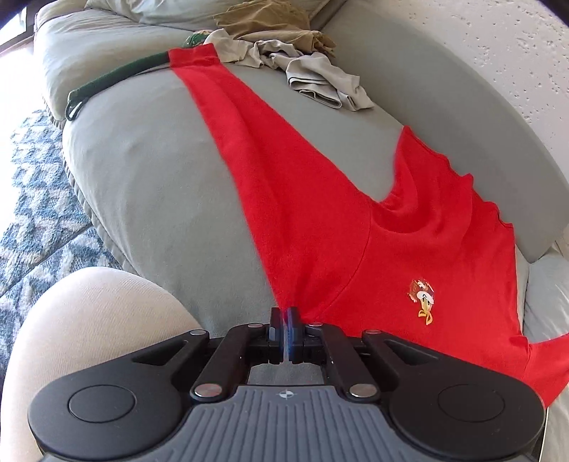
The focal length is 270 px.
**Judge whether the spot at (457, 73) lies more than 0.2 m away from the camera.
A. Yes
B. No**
A

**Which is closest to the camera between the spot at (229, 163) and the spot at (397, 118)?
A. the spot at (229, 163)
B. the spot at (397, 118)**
A

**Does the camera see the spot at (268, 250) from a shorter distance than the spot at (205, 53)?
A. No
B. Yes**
B

